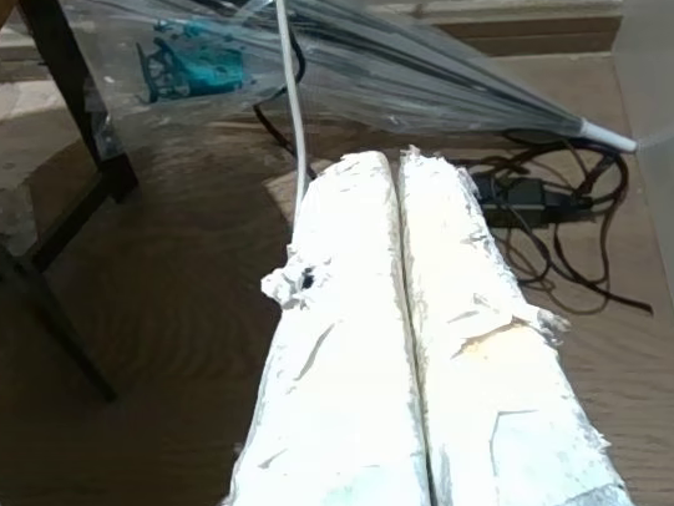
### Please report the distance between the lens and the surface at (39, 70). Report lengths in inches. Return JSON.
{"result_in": 35.3}

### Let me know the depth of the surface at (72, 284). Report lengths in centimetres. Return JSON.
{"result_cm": 77.9}

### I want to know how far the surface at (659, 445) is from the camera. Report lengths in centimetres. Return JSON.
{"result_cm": 69.0}

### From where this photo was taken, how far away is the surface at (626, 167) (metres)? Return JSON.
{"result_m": 0.808}

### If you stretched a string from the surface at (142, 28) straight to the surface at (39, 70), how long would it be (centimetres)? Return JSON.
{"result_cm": 23.4}

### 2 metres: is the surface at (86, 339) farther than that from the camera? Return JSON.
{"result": false}

